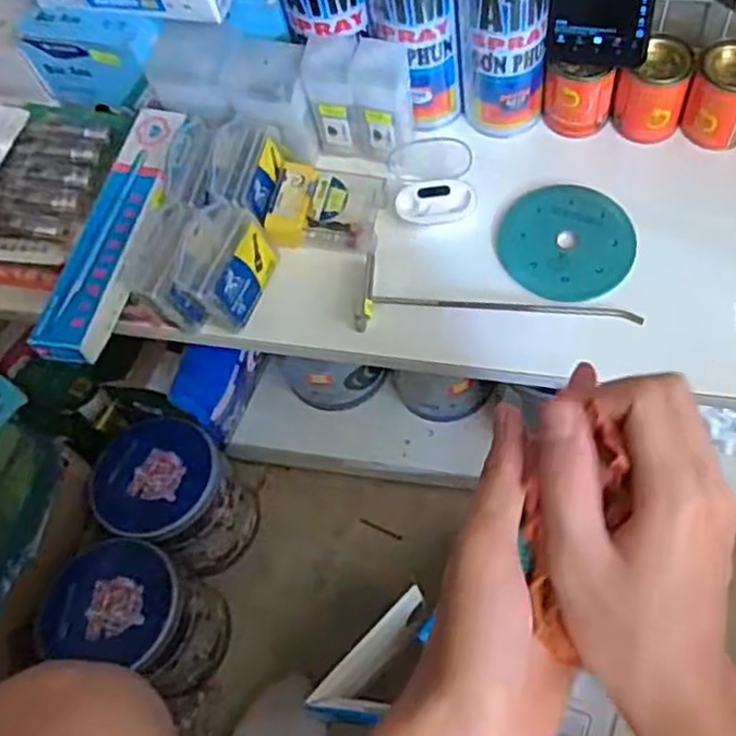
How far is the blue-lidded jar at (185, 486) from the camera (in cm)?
74.2
